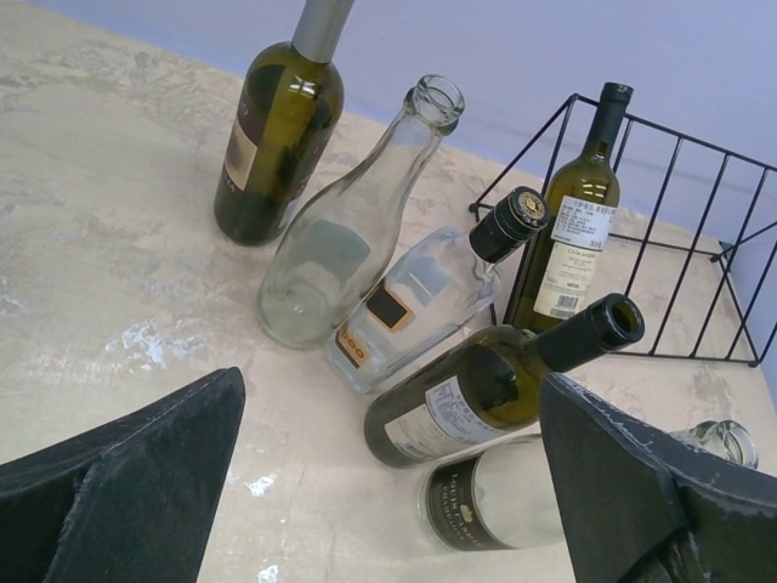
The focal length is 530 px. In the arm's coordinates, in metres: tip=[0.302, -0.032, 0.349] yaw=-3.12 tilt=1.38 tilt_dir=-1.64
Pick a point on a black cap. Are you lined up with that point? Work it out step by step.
Black cap: at (517, 218)
Where the gripper would land if lowered vertically: (216, 517)
Offset right in the image ≈ 0.106 m
Offset up in the image ≈ 0.139 m
Image right, in the arm's axes = (cos(yaw), sin(yaw)) = (cos(-3.12), sin(-3.12)) = (-1.000, -0.022)
Image up, in the arm's axes = (-sin(yaw), cos(yaw)) = (0.022, -1.000)
Move = offset right × image right + offset up × image up = 0.106 × (-1.000, -0.022) + 0.139 × (0.022, -1.000) = (-0.103, -0.141) m
New position = tip + move = (0.302, -0.032) + (-0.103, -0.141) = (0.199, -0.173) m
Distance to move = √((-0.103)² + (-0.141)²) = 0.175 m
Lined up (within 0.02 m)? 0.175 ≥ 0.02, so no
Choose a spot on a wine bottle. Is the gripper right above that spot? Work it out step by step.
Wine bottle: at (464, 401)
Where the gripper would land if lowered vertically: (216, 517)
Offset right in the image ≈ 0.126 m
Offset up in the image ≈ 0.061 m
Image right, in the arm's axes = (cos(yaw), sin(yaw)) = (cos(-3.12), sin(-3.12)) = (-1.000, -0.022)
Image up, in the arm's axes = (-sin(yaw), cos(yaw)) = (0.022, -1.000)
Move = offset right × image right + offset up × image up = 0.126 × (-1.000, -0.022) + 0.061 × (0.022, -1.000) = (-0.125, -0.064) m
New position = tip + move = (0.302, -0.032) + (-0.125, -0.064) = (0.177, -0.096) m
Distance to move = √((-0.125)² + (-0.064)²) = 0.140 m
Lined up (within 0.02 m)? 0.140 ≥ 0.02, so no
